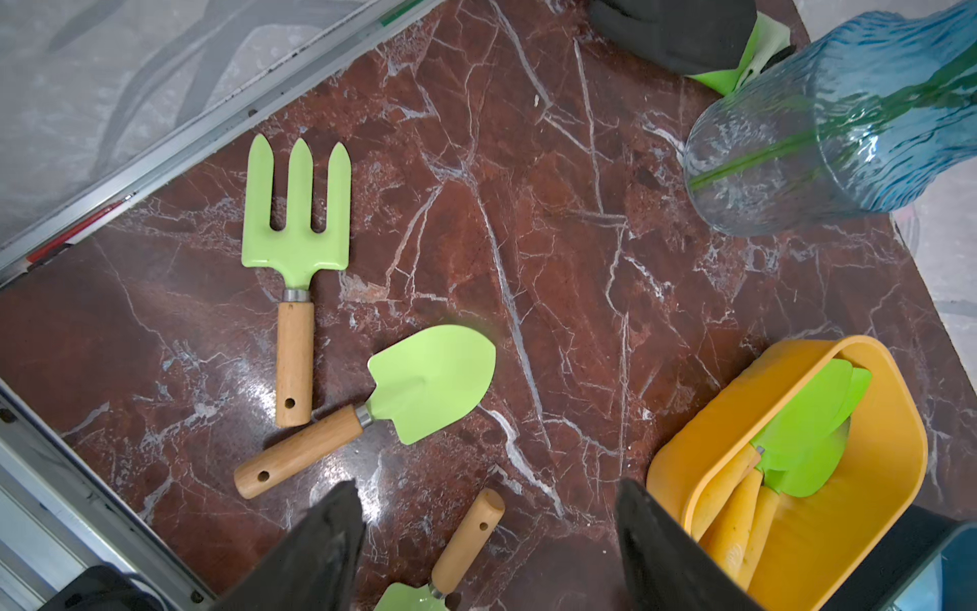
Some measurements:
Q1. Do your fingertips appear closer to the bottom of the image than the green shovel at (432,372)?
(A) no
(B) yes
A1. B

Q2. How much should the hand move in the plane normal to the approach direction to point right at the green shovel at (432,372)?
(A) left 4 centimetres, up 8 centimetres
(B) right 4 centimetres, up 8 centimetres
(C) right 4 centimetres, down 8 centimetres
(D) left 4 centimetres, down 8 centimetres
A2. D

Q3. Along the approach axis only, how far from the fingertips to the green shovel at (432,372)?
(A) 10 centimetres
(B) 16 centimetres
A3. B

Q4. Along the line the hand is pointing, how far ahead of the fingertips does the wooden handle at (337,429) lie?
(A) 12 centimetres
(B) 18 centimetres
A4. A

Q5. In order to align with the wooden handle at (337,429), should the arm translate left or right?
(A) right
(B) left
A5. B

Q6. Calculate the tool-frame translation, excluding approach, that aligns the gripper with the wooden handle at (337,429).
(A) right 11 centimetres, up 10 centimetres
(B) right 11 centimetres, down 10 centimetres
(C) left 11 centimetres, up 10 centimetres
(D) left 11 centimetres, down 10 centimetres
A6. D

